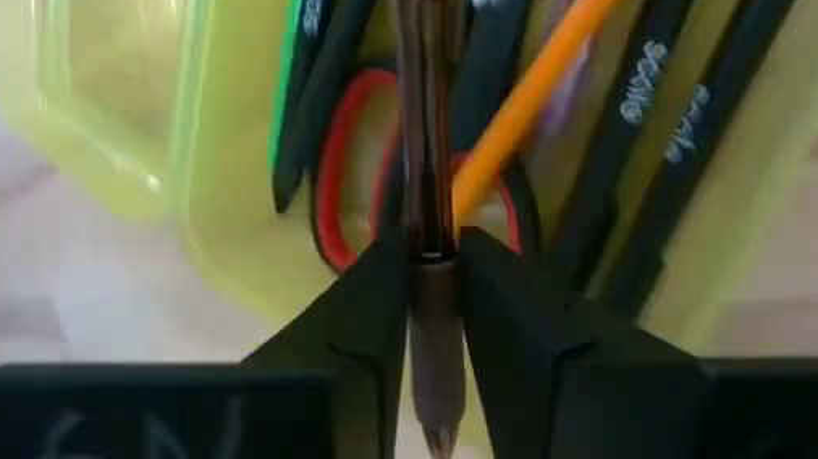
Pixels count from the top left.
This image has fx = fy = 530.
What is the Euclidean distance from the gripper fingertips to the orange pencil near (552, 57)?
The Euclidean distance from the gripper fingertips to the orange pencil near (552, 57) is 5.1 cm.
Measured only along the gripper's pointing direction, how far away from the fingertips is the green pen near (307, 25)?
To be level with the green pen near (307, 25), the gripper must still advance 5.7 cm.
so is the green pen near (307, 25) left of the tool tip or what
yes
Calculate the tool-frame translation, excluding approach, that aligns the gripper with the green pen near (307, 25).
The sideways and vertical offset from the gripper's axis to the green pen near (307, 25) is 3.5 cm left and 4.2 cm up.
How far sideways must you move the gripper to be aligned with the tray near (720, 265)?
Lining my fingers up with the tray near (720, 265) takes a sideways move of 7.2 cm right.
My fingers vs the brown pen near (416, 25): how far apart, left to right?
With respect to the gripper tips, the lateral displacement of the brown pen near (416, 25) is 0.7 cm left.
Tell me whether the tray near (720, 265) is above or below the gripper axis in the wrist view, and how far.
The up/down move of the end effector in its own frame that lines it up with the tray near (720, 265) is 1.3 cm down.
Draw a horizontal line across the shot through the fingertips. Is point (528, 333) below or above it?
Point (528, 333) appears below the fingertips in the shot.
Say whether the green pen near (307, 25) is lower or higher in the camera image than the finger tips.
The green pen near (307, 25) is higher in the camera image.
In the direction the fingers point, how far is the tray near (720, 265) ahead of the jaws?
Looking down the gripper's axis, the fingertips are behind the tray near (720, 265) by 1.9 cm.
